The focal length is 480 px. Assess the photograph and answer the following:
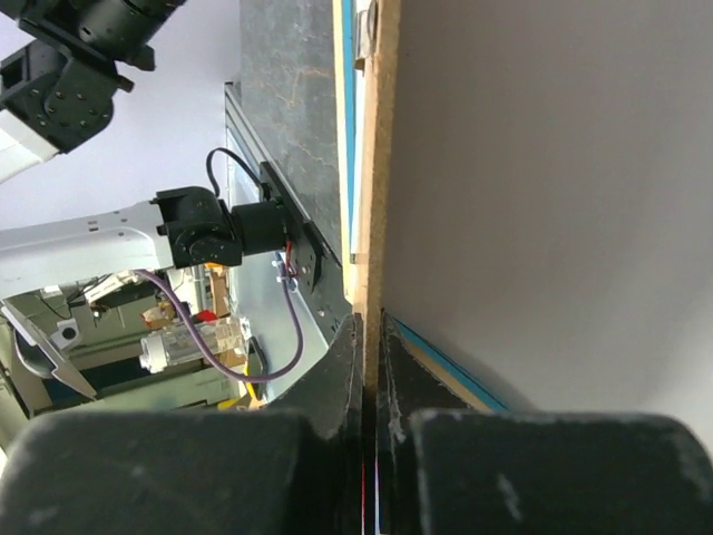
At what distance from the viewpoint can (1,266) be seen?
0.461 metres

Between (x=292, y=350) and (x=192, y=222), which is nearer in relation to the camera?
(x=192, y=222)

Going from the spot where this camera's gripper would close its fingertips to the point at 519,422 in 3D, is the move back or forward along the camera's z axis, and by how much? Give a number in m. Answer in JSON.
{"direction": "back", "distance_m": 0.117}

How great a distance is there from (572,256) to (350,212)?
0.768 feet

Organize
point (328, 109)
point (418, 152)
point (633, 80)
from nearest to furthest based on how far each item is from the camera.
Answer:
point (633, 80), point (418, 152), point (328, 109)

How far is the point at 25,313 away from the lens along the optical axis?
0.749 m

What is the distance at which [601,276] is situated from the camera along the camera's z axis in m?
0.216

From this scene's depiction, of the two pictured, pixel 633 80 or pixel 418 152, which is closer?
pixel 633 80

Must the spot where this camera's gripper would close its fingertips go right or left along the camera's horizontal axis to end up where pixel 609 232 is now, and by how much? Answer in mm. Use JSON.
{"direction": "right", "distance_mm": 108}

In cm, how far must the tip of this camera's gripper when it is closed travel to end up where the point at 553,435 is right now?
11.8

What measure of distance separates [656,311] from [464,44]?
0.173 meters

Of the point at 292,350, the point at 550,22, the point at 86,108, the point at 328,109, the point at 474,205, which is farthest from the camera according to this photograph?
the point at 292,350

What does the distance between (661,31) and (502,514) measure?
204 mm

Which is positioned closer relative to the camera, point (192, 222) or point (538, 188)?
point (538, 188)

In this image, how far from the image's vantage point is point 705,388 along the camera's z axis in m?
0.183

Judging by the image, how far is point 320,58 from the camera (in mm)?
438

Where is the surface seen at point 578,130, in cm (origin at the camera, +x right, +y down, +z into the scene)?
(10.0, -6.1, 21.2)

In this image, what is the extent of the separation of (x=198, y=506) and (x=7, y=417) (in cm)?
592.5

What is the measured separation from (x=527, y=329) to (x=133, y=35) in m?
0.350

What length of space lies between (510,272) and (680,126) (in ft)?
0.384

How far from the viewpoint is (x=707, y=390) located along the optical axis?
18.2 cm

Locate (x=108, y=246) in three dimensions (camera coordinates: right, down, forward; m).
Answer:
(-0.250, -0.021, 0.495)

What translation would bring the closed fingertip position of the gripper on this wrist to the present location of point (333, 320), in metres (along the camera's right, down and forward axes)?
(-0.029, 0.041, 0.379)

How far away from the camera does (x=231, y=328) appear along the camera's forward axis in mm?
996

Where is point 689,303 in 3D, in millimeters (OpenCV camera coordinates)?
(131, 14, 182)

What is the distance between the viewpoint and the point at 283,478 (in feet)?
0.103

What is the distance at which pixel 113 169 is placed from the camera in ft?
2.607
